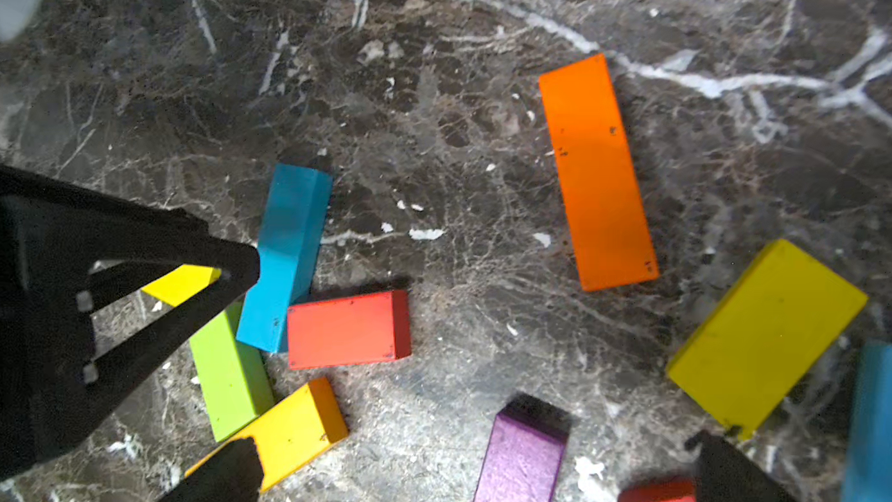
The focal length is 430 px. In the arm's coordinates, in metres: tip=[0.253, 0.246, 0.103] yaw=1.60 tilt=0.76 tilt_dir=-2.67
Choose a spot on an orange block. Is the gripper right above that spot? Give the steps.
Orange block: pixel (614, 255)
Spot straight below the gripper: (557, 390)
Gap right in the picture ≈ 0.026 m
Gap up in the picture ≈ 0.050 m
Picture right, in the arm's axes = (cos(yaw), sin(yaw)) = (cos(1.60), sin(1.60)) = (-0.029, 1.000)
Picture up, in the arm's axes = (-sin(yaw), cos(yaw)) = (-1.000, -0.029)
Move = gap right · picture right + gap up · picture up = 0.026 · (-0.029, 1.000) + 0.050 · (-1.000, -0.029) = (-0.051, 0.025) m
New position = tip + move = (0.253, 0.246) + (-0.051, 0.025) = (0.202, 0.271) m
Length of the move = √((-0.051)² + 0.025²) = 0.057 m
Lined up (within 0.02 m)? 0.057 ≥ 0.02, so no
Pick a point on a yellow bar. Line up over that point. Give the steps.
Yellow bar: pixel (790, 306)
Spot straight below the gripper: (557, 390)
Gap right in the picture ≈ 0.082 m
Gap up in the picture ≈ 0.033 m
Picture right, in the arm's axes = (cos(yaw), sin(yaw)) = (cos(1.60), sin(1.60)) = (-0.029, 1.000)
Picture up, in the arm's axes = (-sin(yaw), cos(yaw)) = (-1.000, -0.029)
Move = gap right · picture right + gap up · picture up = 0.082 · (-0.029, 1.000) + 0.033 · (-1.000, -0.029) = (-0.035, 0.081) m
New position = tip + move = (0.253, 0.246) + (-0.035, 0.081) = (0.218, 0.327) m
Length of the move = √((-0.035)² + 0.081²) = 0.088 m
Lined up to begin with (within 0.02 m)? 0.088 ≥ 0.02, so no
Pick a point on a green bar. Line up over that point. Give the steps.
Green bar: pixel (234, 381)
Spot straight below the gripper: (557, 390)
Gap right in the picture ≈ -0.164 m
Gap up in the picture ≈ -0.004 m
Picture right, in the arm's axes = (cos(yaw), sin(yaw)) = (cos(1.60), sin(1.60)) = (-0.029, 1.000)
Picture up, in the arm's axes = (-sin(yaw), cos(yaw)) = (-1.000, -0.029)
Move = gap right · picture right + gap up · picture up = -0.164 · (-0.029, 1.000) + (-0.004) · (-1.000, -0.029) = (0.009, -0.164) m
New position = tip + move = (0.253, 0.246) + (0.009, -0.164) = (0.262, 0.082) m
Length of the move = √(0.009² + (-0.164)²) = 0.164 m
Lined up to begin with (within 0.02 m)? 0.164 ≥ 0.02, so no
